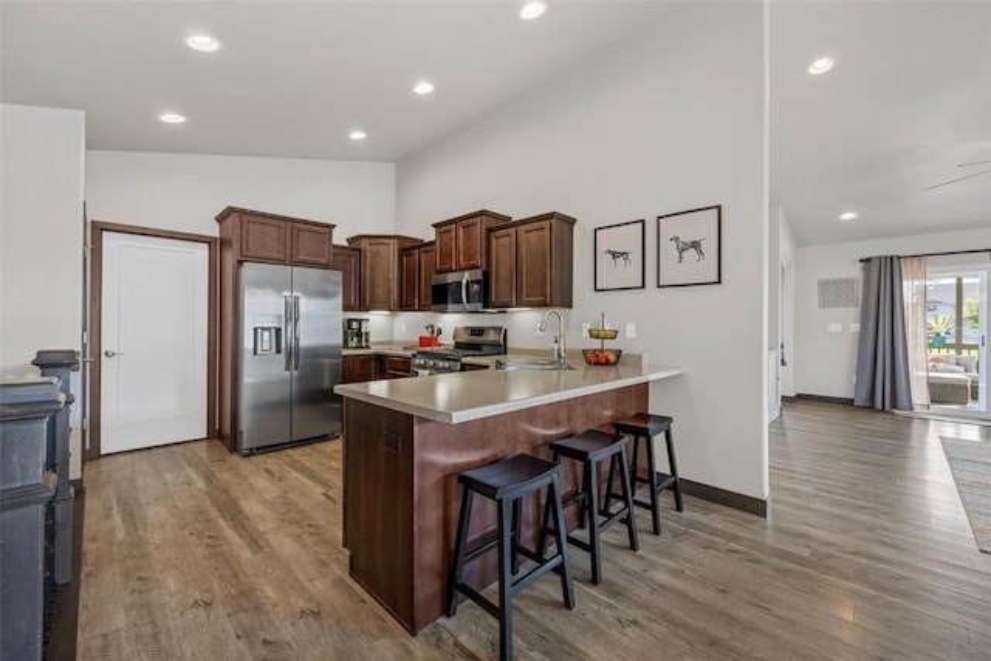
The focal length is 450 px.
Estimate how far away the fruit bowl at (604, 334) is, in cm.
340.0
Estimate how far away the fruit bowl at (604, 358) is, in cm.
340.6
